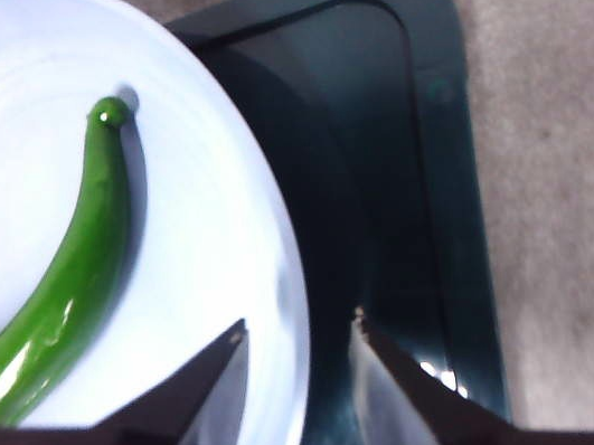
> Along the horizontal axis, is the plate seen at (31, 50) right of the end effector? Answer yes or no.
No
> Looking at the picture, would you say the black tray seen at (340, 65) is left or right of the plate seen at (31, 50)?
right
> If the camera-carrying gripper advances 40 mm, do the fingertips travel past the point even with the plate seen at (31, 50)? Answer yes or no.
No
